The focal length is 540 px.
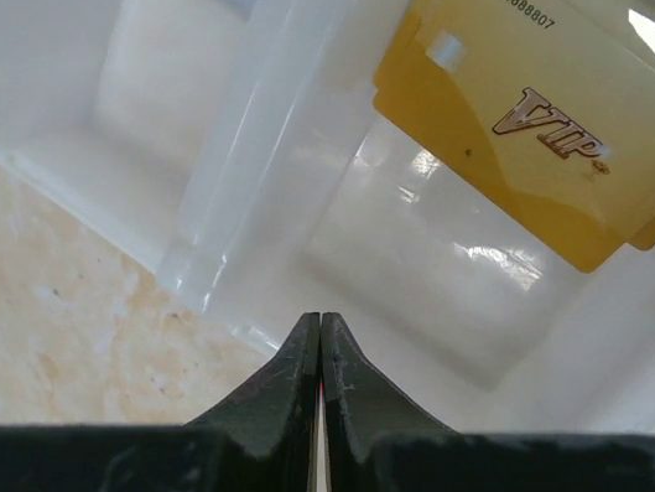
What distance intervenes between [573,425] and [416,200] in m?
0.099

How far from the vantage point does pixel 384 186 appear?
20.8 cm

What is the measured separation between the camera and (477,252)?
203 mm

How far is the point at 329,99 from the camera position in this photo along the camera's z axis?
0.144 meters

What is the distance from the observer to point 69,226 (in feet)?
0.939

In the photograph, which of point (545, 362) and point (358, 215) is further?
point (358, 215)

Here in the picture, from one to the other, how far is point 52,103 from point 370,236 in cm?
14.5

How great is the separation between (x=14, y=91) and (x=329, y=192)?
127 mm

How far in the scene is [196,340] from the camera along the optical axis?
0.278 meters

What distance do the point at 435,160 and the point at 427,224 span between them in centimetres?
2.5

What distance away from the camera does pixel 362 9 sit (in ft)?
0.410

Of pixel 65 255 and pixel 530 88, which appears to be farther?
pixel 65 255

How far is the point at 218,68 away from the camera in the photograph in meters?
0.220

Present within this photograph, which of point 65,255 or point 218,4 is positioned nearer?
point 218,4

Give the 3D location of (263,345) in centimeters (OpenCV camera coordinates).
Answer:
(-2.4, 3.7, 20.3)

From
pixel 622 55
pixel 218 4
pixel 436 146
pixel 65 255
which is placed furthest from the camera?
pixel 65 255

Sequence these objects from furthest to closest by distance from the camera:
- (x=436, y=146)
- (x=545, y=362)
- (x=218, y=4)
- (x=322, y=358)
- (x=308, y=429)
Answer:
(x=218, y=4) > (x=545, y=362) > (x=436, y=146) > (x=322, y=358) > (x=308, y=429)

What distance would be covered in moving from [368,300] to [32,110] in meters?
0.158

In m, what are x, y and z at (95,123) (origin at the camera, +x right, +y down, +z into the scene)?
(-0.108, -0.057, 0.251)

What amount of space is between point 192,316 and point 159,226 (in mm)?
72

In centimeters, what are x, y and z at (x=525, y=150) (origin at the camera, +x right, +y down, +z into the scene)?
(5.8, -2.8, 15.5)

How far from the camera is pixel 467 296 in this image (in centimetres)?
21.1

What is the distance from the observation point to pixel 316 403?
0.085 m
